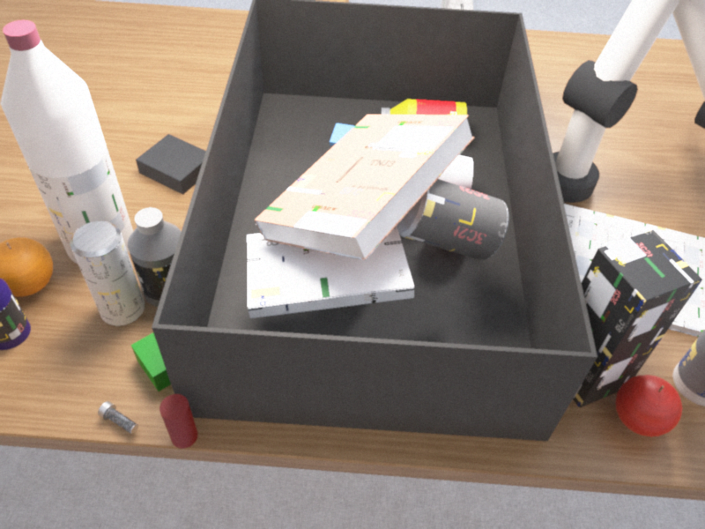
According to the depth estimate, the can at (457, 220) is 0.718 m from the camera.
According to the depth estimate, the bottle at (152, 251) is 0.745 m from the camera.
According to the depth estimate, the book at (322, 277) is 0.701 m from the camera.
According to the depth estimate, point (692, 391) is 0.746 m from the camera.
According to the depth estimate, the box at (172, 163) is 0.946 m from the camera.
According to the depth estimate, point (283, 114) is 1.069 m from the camera.
